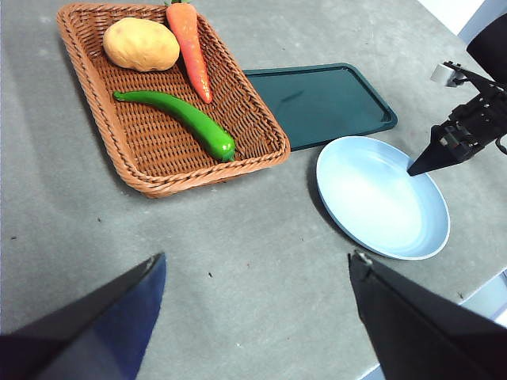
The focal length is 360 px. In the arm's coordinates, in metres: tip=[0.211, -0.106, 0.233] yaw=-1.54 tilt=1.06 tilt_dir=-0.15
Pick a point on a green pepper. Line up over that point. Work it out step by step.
Green pepper: at (214, 138)
Going straight down, the gripper lands: below the image
Offset right in the image ~ -0.001 m
Offset up in the image ~ 0.245 m
Image right, in the arm's axes = (cos(yaw), sin(yaw)) = (cos(-1.54), sin(-1.54)) = (0.031, -1.000)
Image up, in the arm's axes = (-sin(yaw), cos(yaw)) = (1.000, 0.031)
Move = offset right * image right + offset up * image up = -0.001 * (0.031, -1.000) + 0.245 * (1.000, 0.031) = (0.245, 0.009) m
Target = tip + move = (0.211, -0.106) + (0.245, 0.009) = (0.456, -0.097) m
Length of the move = sqrt(0.245**2 + 0.009**2) = 0.245 m
Lined up before moving (within 0.02 m)? 0.245 >= 0.02, so no
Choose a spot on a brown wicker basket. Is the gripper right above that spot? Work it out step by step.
Brown wicker basket: at (157, 157)
Going straight down, the gripper lands: below the image
Offset right in the image ~ -0.060 m
Offset up in the image ~ 0.226 m
Image right, in the arm's axes = (cos(yaw), sin(yaw)) = (cos(-1.54), sin(-1.54)) = (0.031, -1.000)
Image up, in the arm's axes = (-sin(yaw), cos(yaw)) = (1.000, 0.031)
Move = offset right * image right + offset up * image up = -0.060 * (0.031, -1.000) + 0.226 * (1.000, 0.031) = (0.224, 0.067) m
Target = tip + move = (0.211, -0.106) + (0.224, 0.067) = (0.435, -0.039) m
Length of the move = sqrt(0.224**2 + 0.067**2) = 0.234 m
Lined up (within 0.02 m)? 0.234 >= 0.02, so no
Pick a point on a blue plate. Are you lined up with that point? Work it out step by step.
Blue plate: at (393, 211)
Going straight down, the gripper lands: below the image
Offset right in the image ~ 0.262 m
Offset up in the image ~ 0.227 m
Image right, in the arm's axes = (cos(yaw), sin(yaw)) = (cos(-1.54), sin(-1.54)) = (0.031, -1.000)
Image up, in the arm's axes = (-sin(yaw), cos(yaw)) = (1.000, 0.031)
Move = offset right * image right + offset up * image up = 0.262 * (0.031, -1.000) + 0.227 * (1.000, 0.031) = (0.235, -0.255) m
Target = tip + move = (0.211, -0.106) + (0.235, -0.255) = (0.446, -0.361) m
Length of the move = sqrt(0.235**2 + (-0.255)**2) = 0.347 m
Lined up (within 0.02 m)? 0.347 >= 0.02, so no
